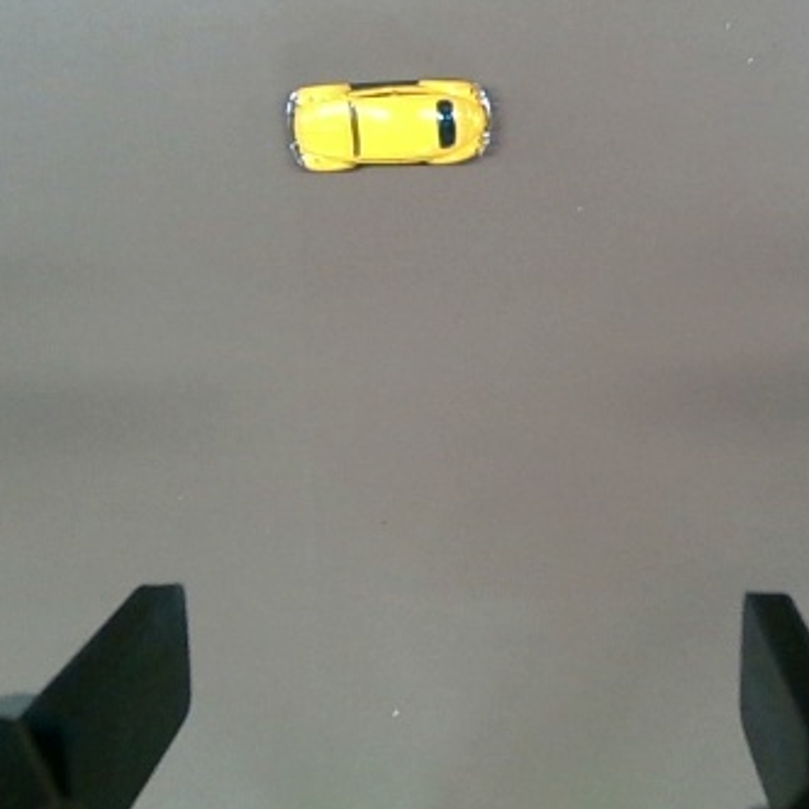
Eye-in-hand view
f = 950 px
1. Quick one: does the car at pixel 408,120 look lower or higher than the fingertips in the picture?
Higher.
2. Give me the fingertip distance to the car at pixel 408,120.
374 millimeters.
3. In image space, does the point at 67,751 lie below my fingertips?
Yes.
